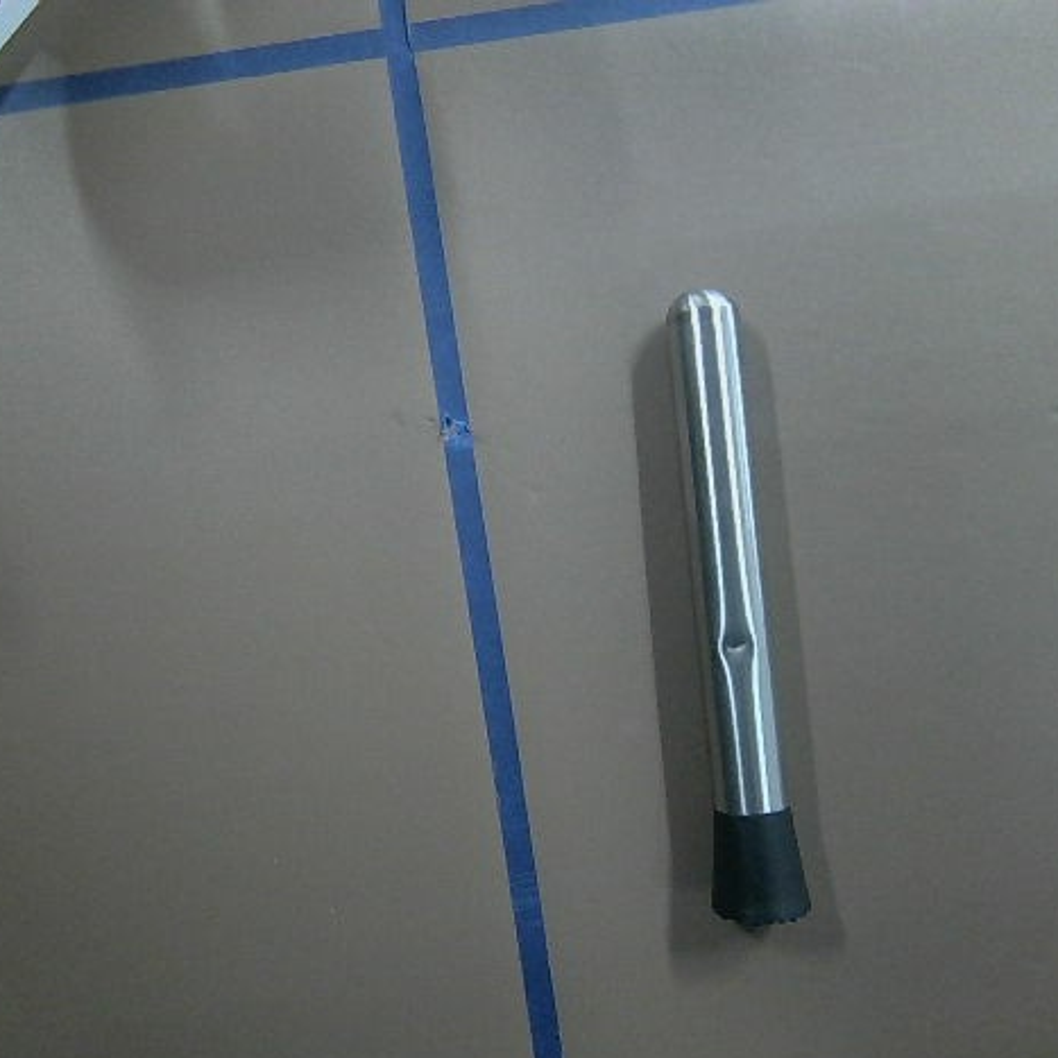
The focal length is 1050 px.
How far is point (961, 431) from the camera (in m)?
0.363
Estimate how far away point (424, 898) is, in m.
0.365
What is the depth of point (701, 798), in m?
0.365
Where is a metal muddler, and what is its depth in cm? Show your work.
Position in the image: (757, 855)
Edge pixels: (714, 293), (762, 926)
Apparent size = √((762 - 714)² + (926 - 293)²) = 635 px
Physical size ≈ 20.6 cm
Depth = focal length × physical size / apparent size = 1050 × 20.6 / 635 = 34.1 cm
